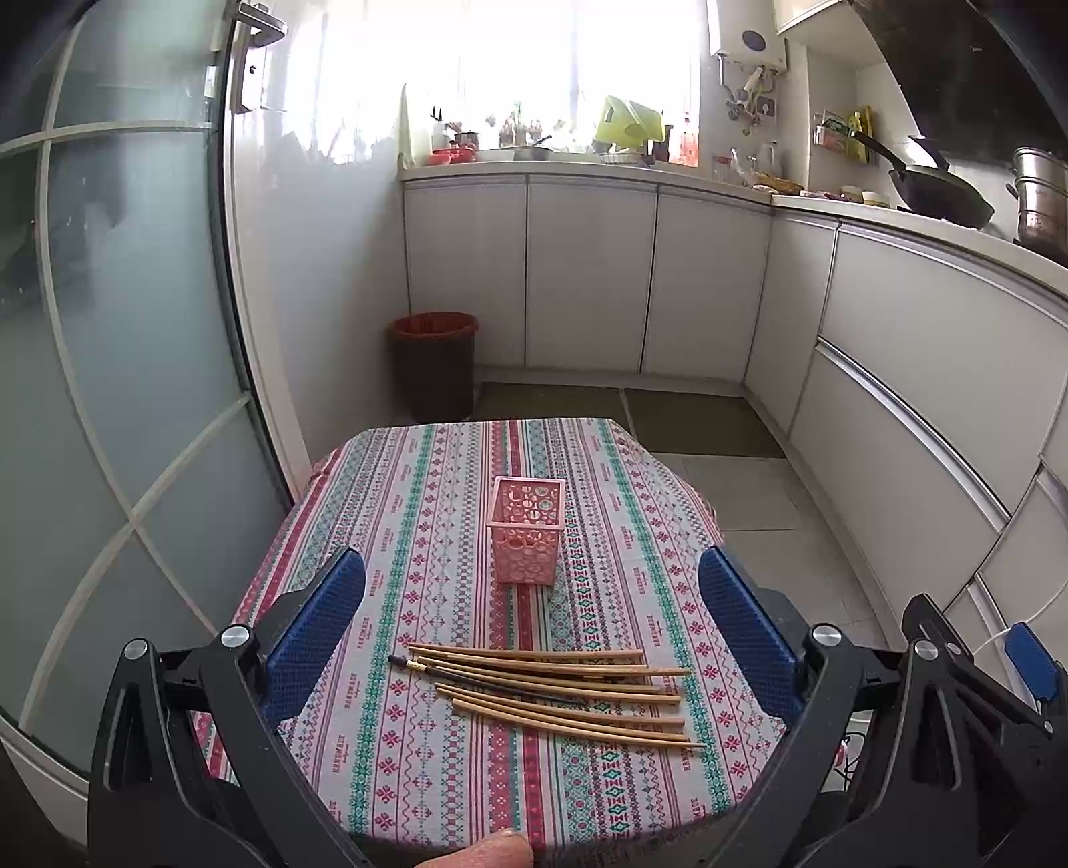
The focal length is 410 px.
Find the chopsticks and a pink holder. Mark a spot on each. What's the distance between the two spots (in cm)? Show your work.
Chopsticks: pixel (548, 695), depth ≈ 33.2 cm
Pink holder: pixel (526, 531), depth ≈ 40.0 cm
Difference across the image ≈ 15.0 cm
Depth difference = 40.0 − 33.2 = 6.8 cm
Total distance = √(difference across the image² + depth difference²) = √(15.0² + 6.8²) = 16.5 cm
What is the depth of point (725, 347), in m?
1.31
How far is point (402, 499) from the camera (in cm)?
56.4
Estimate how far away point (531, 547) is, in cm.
41.1
